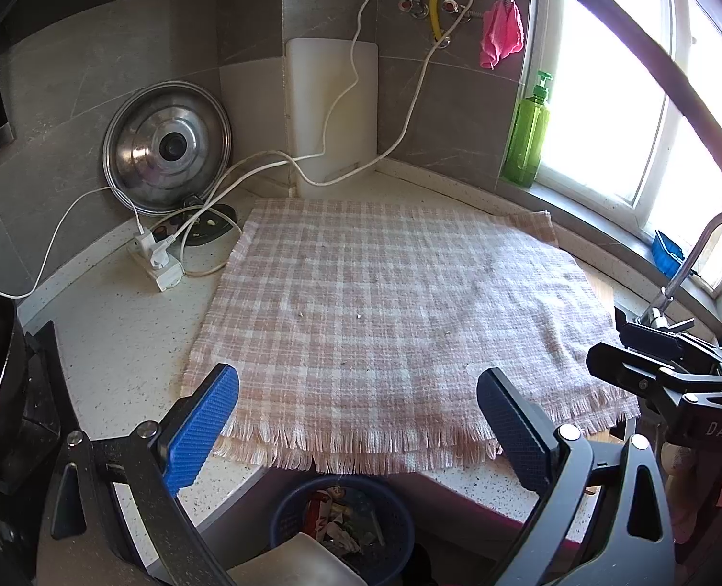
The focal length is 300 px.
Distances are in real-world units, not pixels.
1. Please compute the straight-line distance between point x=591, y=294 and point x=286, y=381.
~0.542 m
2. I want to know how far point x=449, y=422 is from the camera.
~0.289 m
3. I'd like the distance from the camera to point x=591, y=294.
~0.435 m
